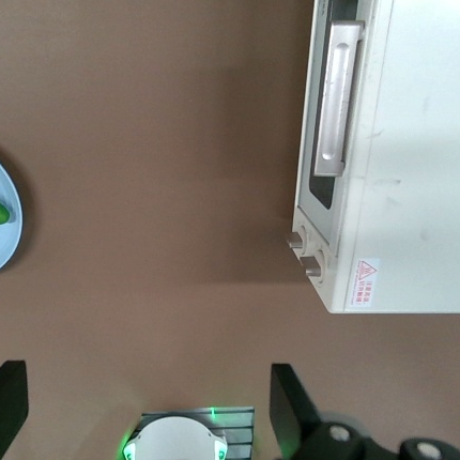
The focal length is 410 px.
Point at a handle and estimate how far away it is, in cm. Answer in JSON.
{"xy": [345, 33], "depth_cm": 34.3}
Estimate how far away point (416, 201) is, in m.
0.377
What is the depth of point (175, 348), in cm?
68.5
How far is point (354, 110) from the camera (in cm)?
35.4
